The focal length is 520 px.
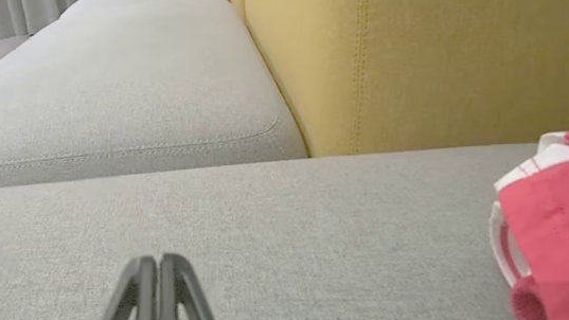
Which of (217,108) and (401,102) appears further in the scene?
(217,108)

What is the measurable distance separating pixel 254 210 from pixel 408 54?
262mm

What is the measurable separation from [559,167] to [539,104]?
1.203 ft

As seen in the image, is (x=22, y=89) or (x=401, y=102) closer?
(x=401, y=102)

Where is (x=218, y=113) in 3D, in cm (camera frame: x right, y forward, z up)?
(-7.8, 63.5, 5.5)

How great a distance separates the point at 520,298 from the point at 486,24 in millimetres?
358

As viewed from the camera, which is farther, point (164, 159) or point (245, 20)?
point (245, 20)

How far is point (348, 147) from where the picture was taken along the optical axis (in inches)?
23.37

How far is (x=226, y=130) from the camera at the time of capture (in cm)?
61.2

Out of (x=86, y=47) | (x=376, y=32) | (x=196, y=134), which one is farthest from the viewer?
(x=86, y=47)

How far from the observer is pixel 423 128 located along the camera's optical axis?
0.56 m

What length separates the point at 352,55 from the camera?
554 millimetres

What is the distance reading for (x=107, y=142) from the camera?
58.4 cm

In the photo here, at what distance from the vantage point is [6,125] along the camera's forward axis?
60.7 cm

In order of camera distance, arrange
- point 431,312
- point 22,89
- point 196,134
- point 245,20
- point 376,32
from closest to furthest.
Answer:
point 431,312
point 376,32
point 196,134
point 22,89
point 245,20

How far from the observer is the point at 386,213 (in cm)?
34.0

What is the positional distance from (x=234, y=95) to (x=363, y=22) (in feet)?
0.67

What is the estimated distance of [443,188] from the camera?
1.243 feet

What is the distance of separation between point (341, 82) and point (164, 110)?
205 mm

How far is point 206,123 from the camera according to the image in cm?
61.6

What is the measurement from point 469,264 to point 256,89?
47.1 cm

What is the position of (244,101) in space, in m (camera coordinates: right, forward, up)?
(-0.051, 0.671, 0.072)

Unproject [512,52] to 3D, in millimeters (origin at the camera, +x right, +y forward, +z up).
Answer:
(196, 541, 92)
